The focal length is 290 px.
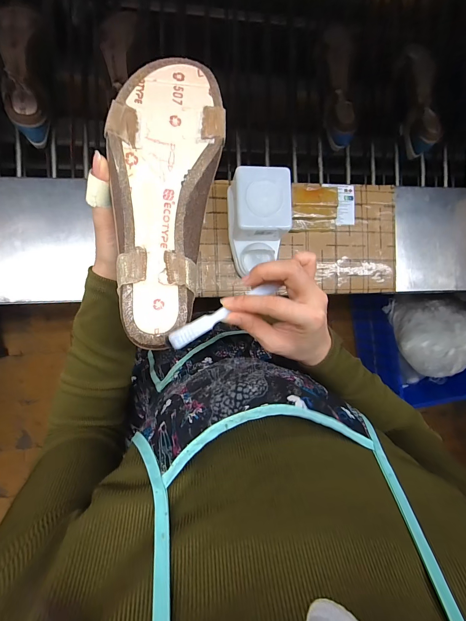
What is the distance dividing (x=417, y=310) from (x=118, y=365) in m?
1.08

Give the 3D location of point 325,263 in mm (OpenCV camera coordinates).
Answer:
(199, -101, 629)

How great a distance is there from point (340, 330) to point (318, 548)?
4.415ft

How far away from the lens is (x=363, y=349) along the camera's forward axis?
4.556ft

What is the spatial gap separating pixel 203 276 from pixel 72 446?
380 millimetres

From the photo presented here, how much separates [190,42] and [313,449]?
3.652ft

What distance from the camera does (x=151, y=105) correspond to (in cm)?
23.9

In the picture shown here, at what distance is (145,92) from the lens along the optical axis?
0.24 m

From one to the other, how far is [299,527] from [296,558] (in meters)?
0.01

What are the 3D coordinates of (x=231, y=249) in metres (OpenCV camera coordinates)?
(-0.003, -0.122, 0.587)

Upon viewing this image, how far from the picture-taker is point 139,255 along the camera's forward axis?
0.25 meters

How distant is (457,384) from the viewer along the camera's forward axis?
4.278 feet

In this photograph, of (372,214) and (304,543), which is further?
(372,214)

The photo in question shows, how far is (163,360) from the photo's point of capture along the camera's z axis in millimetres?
435

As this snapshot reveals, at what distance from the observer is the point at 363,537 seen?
16.6cm

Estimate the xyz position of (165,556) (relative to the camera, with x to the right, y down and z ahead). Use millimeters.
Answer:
(-36, 133, 158)

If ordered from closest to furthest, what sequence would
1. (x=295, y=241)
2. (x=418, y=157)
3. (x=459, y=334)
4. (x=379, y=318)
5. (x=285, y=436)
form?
(x=285, y=436) → (x=295, y=241) → (x=418, y=157) → (x=459, y=334) → (x=379, y=318)

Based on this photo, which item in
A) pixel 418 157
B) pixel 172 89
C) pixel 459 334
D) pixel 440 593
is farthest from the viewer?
pixel 459 334

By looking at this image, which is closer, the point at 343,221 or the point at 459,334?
the point at 343,221

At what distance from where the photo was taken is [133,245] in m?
0.25

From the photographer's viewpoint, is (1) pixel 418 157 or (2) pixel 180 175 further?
(1) pixel 418 157

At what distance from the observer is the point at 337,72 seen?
2.035 ft

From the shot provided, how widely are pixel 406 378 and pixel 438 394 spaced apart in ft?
0.65
